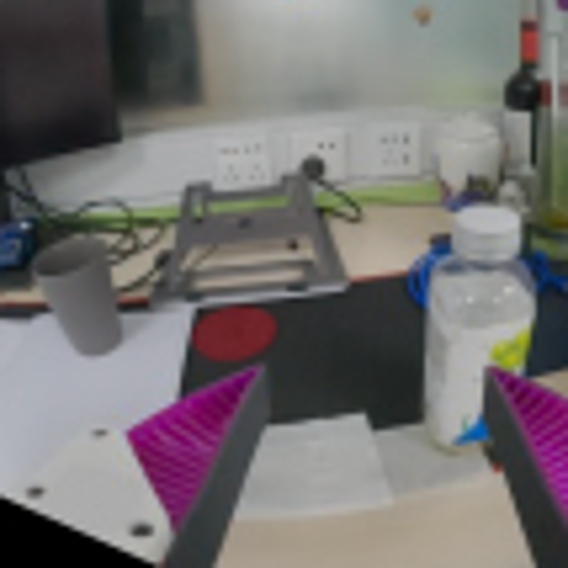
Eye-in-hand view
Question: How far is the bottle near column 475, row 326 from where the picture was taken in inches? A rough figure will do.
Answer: 9 in.

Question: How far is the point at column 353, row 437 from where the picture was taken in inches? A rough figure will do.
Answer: 13 in.

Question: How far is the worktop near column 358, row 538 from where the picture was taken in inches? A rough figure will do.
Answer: 11 in.

